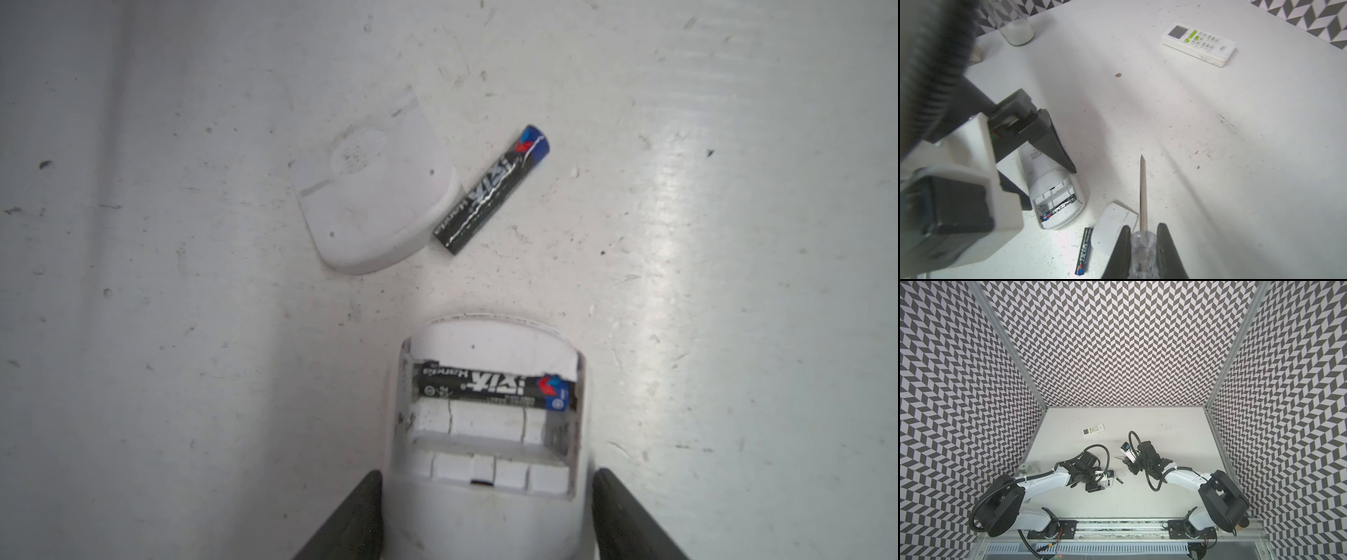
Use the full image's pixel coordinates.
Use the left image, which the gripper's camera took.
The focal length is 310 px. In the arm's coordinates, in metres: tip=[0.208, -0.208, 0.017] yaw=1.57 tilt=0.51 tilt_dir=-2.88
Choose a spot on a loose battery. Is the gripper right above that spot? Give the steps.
Loose battery: at (490, 192)
Where the gripper would land: (476, 484)
Offset right in the picture: about 0.005 m
Offset up in the picture: about 0.082 m
Picture right, in the arm's axes = (cos(yaw), sin(yaw)) = (cos(1.57), sin(1.57)) = (0.001, 1.000)
Picture up, in the arm's axes = (-sin(yaw), cos(yaw)) = (-1.000, 0.001)
Move = offset right * picture right + offset up * picture up = 0.005 * (0.001, 1.000) + 0.082 * (-1.000, 0.001) = (-0.082, 0.005) m
Target = tip + move = (0.208, -0.208) + (-0.082, 0.005) = (0.126, -0.203) m
Length of the move = sqrt((-0.082)^2 + 0.005^2) = 0.082 m
Lined up (within 0.02 m)? 0.082 >= 0.02, so no
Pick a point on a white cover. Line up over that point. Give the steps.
White cover: at (373, 194)
Where the gripper would land: (476, 484)
Offset right in the picture: about -0.034 m
Offset up in the picture: about 0.084 m
Picture right, in the arm's axes = (cos(yaw), sin(yaw)) = (cos(1.57), sin(1.57)) = (0.001, 1.000)
Picture up, in the arm's axes = (-sin(yaw), cos(yaw)) = (-1.000, 0.001)
Move = offset right * picture right + offset up * picture up = -0.034 * (0.001, 1.000) + 0.084 * (-1.000, 0.001) = (-0.084, -0.034) m
Target = tip + move = (0.208, -0.208) + (-0.084, -0.034) = (0.124, -0.242) m
Length of the move = sqrt((-0.084)^2 + (-0.034)^2) = 0.091 m
Lined up before moving (within 0.02 m)? 0.091 >= 0.02, so no
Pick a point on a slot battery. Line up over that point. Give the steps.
Slot battery: at (496, 387)
Where the gripper would land: (476, 484)
Offset right in the picture: about 0.007 m
Offset up in the picture: about 0.030 m
Picture right, in the arm's axes = (cos(yaw), sin(yaw)) = (cos(1.57), sin(1.57)) = (0.001, 1.000)
Picture up, in the arm's axes = (-sin(yaw), cos(yaw)) = (-1.000, 0.001)
Move = offset right * picture right + offset up * picture up = 0.007 * (0.001, 1.000) + 0.030 * (-1.000, 0.001) = (-0.030, 0.007) m
Target = tip + move = (0.208, -0.208) + (-0.030, 0.007) = (0.178, -0.201) m
Length of the move = sqrt((-0.030)^2 + 0.007^2) = 0.031 m
Lined up before moving (within 0.02 m)? 0.031 >= 0.02, so no
